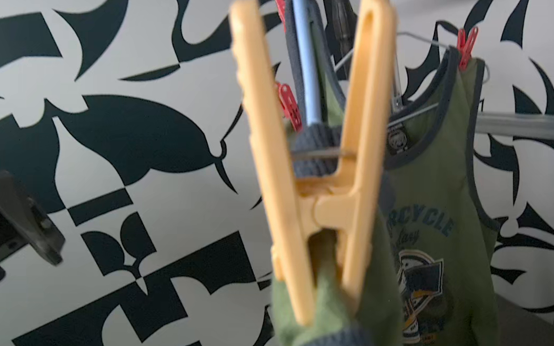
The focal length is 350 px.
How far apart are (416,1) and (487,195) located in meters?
0.416

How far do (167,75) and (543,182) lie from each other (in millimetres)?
718

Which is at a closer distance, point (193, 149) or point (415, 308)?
point (415, 308)

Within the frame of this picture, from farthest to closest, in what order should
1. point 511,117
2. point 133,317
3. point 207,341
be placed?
point 207,341 > point 133,317 > point 511,117

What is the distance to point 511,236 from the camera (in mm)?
682

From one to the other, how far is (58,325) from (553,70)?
3.168 feet

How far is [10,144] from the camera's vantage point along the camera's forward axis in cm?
64.5

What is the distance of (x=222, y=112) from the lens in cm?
75.1

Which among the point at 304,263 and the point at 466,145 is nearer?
the point at 304,263

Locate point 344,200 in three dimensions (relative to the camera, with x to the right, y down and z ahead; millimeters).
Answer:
(13, 5, 63)

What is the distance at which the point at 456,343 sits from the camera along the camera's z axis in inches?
20.99

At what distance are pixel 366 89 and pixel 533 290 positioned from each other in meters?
0.854

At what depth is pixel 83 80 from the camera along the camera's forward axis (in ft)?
2.176

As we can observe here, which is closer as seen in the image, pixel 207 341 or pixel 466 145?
pixel 466 145

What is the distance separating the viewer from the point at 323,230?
6.8 cm

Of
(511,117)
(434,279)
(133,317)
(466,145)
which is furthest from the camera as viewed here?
(133,317)

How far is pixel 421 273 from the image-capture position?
1.723ft

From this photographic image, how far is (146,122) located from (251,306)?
0.450m

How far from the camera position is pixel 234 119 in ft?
2.497

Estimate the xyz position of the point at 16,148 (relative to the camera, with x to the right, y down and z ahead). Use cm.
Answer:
(-39.5, -3.1, 64.9)

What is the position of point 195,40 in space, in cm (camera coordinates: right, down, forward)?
(-13.8, -22.2, 71.0)

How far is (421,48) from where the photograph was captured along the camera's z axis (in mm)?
752

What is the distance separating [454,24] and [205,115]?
0.511m
